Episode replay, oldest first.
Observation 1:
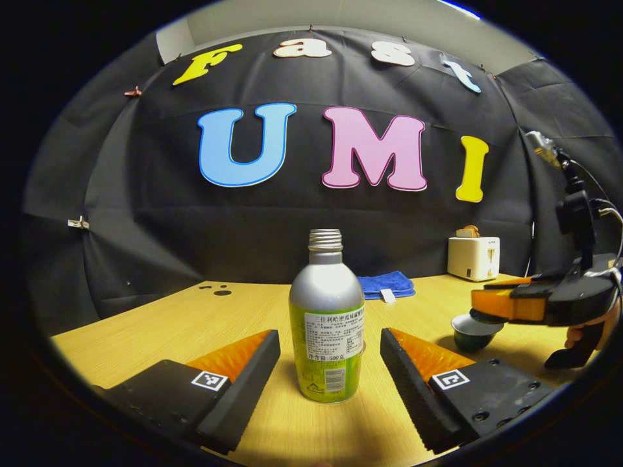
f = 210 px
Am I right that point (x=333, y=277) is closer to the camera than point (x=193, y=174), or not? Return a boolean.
True

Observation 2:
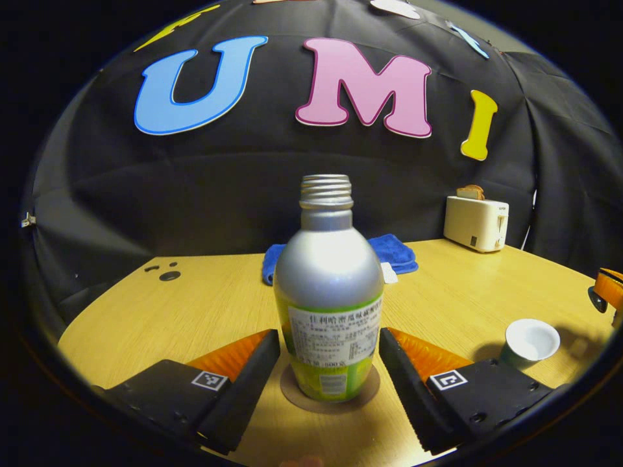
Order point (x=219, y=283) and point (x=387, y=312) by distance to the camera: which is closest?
point (x=387, y=312)

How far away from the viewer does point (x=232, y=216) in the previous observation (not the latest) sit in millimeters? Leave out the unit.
611

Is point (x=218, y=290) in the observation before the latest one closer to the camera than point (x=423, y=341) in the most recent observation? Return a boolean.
False

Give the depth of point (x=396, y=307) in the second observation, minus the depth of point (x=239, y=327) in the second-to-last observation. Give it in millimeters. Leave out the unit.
-62

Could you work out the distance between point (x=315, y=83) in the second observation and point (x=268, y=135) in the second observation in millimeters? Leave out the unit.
171

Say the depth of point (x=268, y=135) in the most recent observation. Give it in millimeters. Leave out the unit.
390

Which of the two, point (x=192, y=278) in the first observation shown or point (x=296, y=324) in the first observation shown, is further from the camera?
point (x=192, y=278) in the first observation shown

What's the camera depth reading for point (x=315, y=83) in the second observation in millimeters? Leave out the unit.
345

